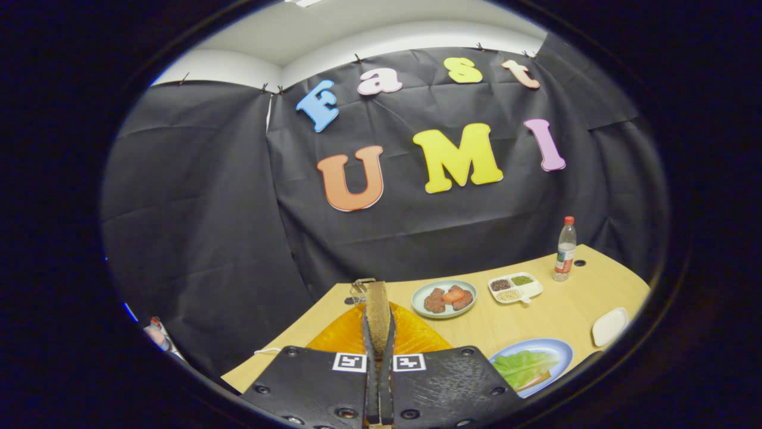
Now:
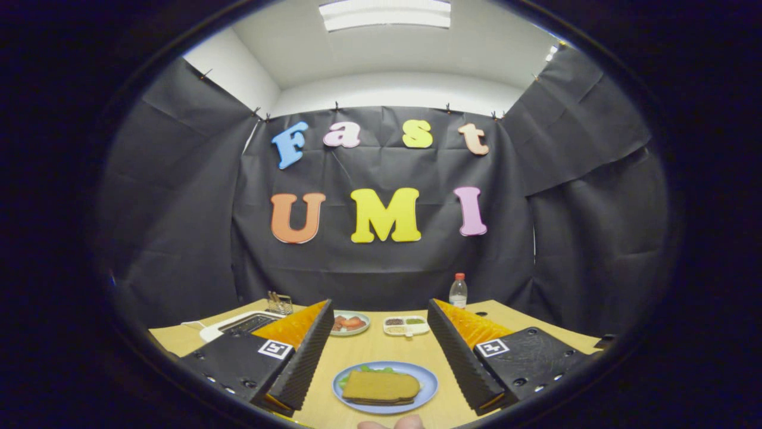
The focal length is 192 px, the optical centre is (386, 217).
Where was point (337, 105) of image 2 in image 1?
[357, 57]
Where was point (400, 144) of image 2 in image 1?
[449, 81]
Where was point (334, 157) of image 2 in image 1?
[378, 105]
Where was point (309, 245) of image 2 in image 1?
[377, 207]
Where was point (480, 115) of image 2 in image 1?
[514, 54]
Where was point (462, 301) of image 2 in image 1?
[572, 251]
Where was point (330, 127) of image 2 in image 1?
[360, 77]
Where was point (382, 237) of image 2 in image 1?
[461, 182]
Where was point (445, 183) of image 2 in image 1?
[512, 116]
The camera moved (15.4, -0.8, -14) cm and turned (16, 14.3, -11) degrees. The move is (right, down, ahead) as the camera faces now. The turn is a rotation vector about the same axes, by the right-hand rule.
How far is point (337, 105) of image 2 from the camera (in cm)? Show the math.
Match in image 1: (357, 57)
Lens distortion: too large to triangulate
Depth by eye: about 108.1 cm
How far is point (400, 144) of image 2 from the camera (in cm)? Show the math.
Match in image 1: (449, 81)
Lens distortion: too large to triangulate
Depth by eye: about 106.0 cm
